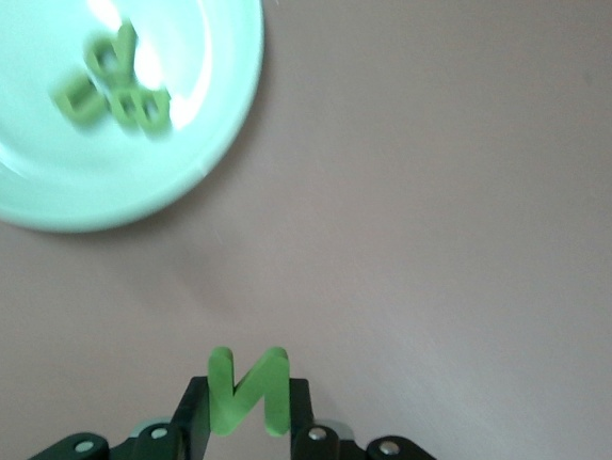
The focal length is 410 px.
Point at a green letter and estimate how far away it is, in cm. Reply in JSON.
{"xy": [267, 381], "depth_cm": 15.4}
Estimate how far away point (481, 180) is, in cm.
24.1
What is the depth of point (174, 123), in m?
0.229
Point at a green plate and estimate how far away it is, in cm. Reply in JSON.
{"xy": [6, 152], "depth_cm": 22.5}
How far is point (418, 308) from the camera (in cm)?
24.4
